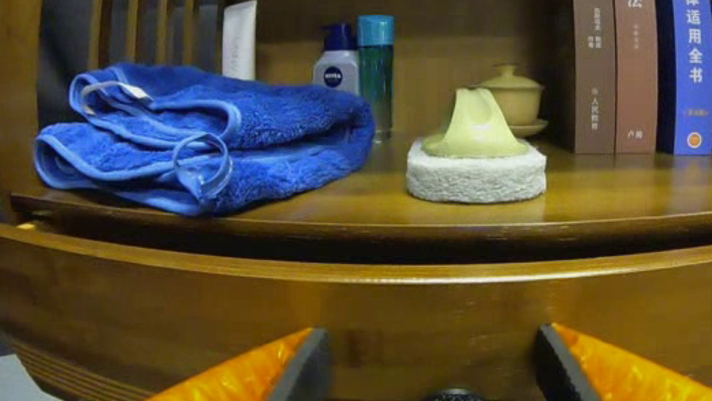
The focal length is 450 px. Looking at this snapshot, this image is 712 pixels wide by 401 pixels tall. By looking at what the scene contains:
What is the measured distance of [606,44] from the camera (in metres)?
0.302

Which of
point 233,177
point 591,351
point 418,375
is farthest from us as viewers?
point 233,177

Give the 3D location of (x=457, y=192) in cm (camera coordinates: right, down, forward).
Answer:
(4.7, -0.4, 20.7)

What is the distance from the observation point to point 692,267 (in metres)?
0.126

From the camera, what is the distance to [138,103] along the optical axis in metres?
0.253

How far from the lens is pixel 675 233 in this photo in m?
0.159

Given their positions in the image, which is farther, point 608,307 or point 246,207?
point 246,207

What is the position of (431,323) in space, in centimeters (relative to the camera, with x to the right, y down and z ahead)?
(2.4, 4.8, 14.5)

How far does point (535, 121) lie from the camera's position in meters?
0.412

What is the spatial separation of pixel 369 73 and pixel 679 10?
0.985 feet

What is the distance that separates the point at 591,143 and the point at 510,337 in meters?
0.257

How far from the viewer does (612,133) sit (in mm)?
322

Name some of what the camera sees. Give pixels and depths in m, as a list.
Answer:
- worktop (645, 196): 0.194 m

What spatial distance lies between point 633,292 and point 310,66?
0.465 metres

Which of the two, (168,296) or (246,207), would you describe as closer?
(168,296)

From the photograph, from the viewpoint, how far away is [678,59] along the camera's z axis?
0.909 feet

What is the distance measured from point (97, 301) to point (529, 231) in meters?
0.188

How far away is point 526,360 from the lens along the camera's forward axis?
0.143m
